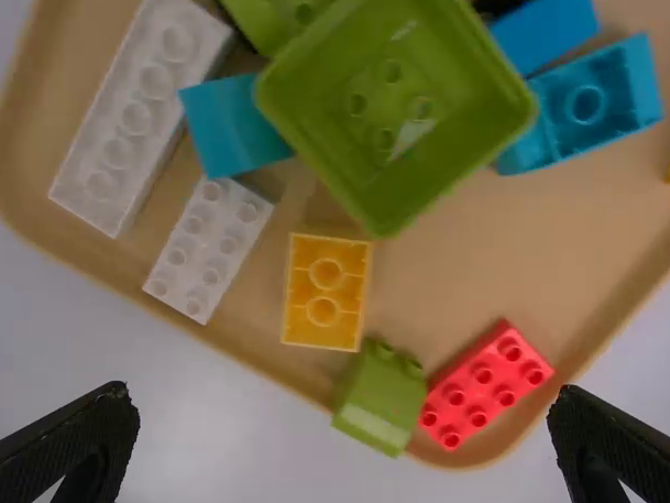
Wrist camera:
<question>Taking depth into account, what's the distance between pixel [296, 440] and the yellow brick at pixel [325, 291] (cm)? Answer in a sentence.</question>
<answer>From pixel [296, 440] to the yellow brick at pixel [325, 291] it is 9.5 cm.</answer>
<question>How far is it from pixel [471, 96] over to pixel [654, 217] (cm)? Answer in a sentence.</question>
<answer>Pixel [654, 217] lies at a distance from pixel [471, 96] of about 10.4 cm.</answer>
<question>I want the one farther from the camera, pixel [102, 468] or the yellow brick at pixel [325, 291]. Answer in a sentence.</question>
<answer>Between pixel [102, 468] and the yellow brick at pixel [325, 291], the more distant from the lens is the yellow brick at pixel [325, 291].</answer>
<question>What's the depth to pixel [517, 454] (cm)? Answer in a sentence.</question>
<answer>Pixel [517, 454] lies at roughly 21.8 cm from the camera.</answer>
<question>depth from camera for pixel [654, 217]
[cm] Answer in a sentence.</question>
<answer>As far as I can tell, pixel [654, 217] is 18.1 cm from the camera.</answer>
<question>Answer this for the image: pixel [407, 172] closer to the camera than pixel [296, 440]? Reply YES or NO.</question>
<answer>YES</answer>
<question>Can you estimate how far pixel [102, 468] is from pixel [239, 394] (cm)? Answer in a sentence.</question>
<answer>Measured in 3D, the distance from pixel [239, 394] to pixel [102, 468] is 13.4 cm.</answer>
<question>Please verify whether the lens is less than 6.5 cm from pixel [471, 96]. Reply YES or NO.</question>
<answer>NO</answer>
